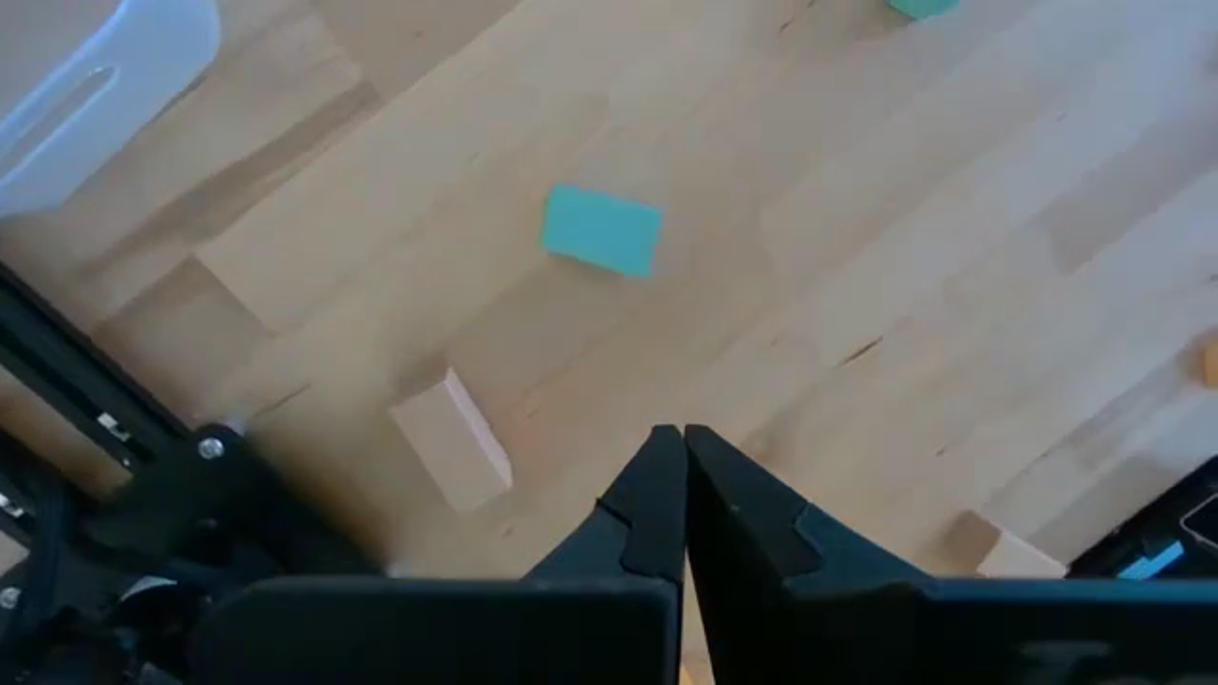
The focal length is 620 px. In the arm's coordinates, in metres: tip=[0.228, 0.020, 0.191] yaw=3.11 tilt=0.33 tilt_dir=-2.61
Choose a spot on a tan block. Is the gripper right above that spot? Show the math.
Tan block: at (453, 442)
Going straight down, the gripper lands at: (520, 320)
Offset right in the picture: about -0.035 m
Offset up in the picture: about -0.053 m
Picture right, in the arm's axes = (cos(yaw), sin(yaw)) = (cos(3.11), sin(3.11)) = (-1.000, 0.032)
Picture up, in the arm's axes = (-sin(yaw), cos(yaw)) = (-0.032, -1.000)
Move = offset right * picture right + offset up * picture up = -0.035 * (-1.000, 0.032) + (-0.053) * (-0.032, -1.000) = (0.037, 0.052) m
Target = tip + move = (0.228, 0.020) + (0.037, 0.052) = (0.265, 0.072) m
Length of the move = sqrt(0.037^2 + 0.052^2) = 0.064 m
Lined up (within 0.02 m)? 0.064 >= 0.02, so no
